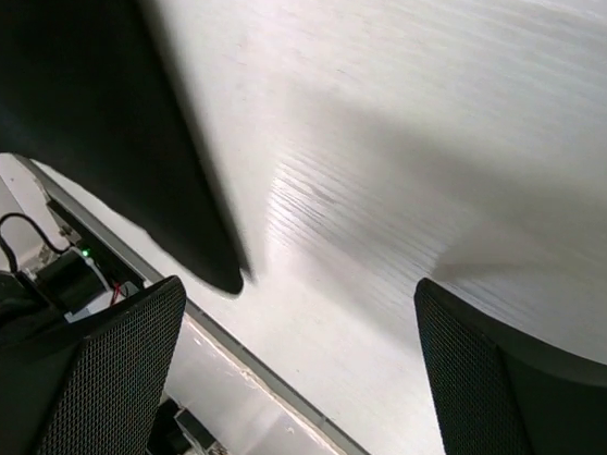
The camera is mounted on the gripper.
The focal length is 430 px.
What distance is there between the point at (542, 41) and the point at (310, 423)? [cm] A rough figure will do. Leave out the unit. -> 32
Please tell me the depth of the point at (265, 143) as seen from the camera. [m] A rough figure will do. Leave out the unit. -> 0.16
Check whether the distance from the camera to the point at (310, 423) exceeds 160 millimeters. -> yes
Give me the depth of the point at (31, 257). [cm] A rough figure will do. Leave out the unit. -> 73
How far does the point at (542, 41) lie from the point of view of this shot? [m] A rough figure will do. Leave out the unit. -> 0.08
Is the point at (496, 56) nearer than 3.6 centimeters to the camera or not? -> no
